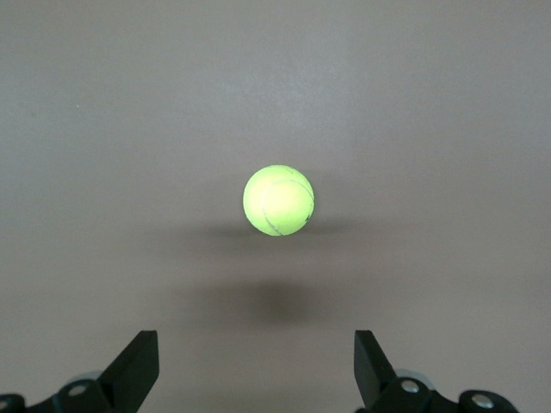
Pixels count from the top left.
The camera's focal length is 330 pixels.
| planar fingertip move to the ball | right: 10 millimetres, up: 63 millimetres |
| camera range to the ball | 294 millimetres |
